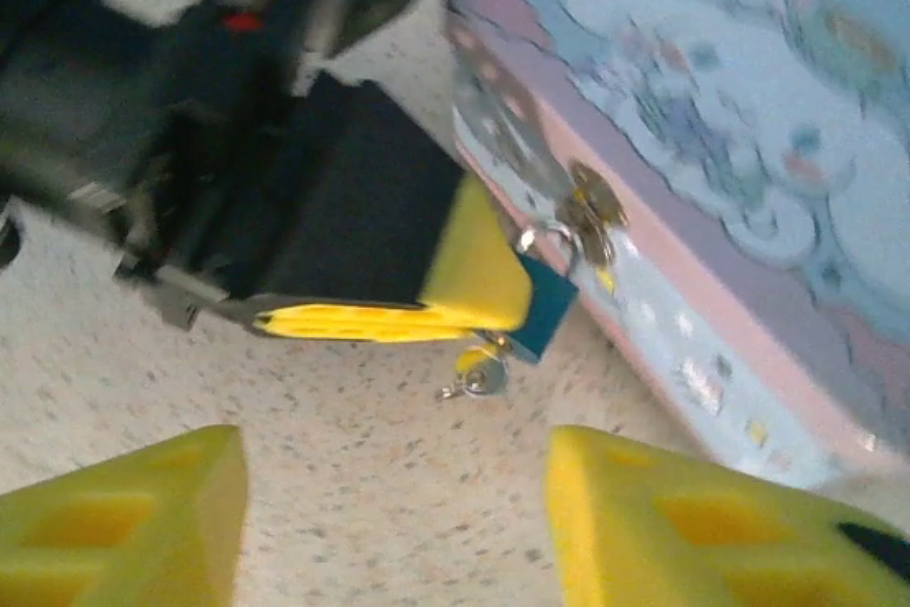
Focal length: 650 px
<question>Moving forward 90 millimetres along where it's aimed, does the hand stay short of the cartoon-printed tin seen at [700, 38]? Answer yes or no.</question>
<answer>yes</answer>
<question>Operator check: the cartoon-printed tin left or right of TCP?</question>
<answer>right</answer>
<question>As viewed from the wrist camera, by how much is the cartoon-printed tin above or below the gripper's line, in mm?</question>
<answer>up 38</answer>
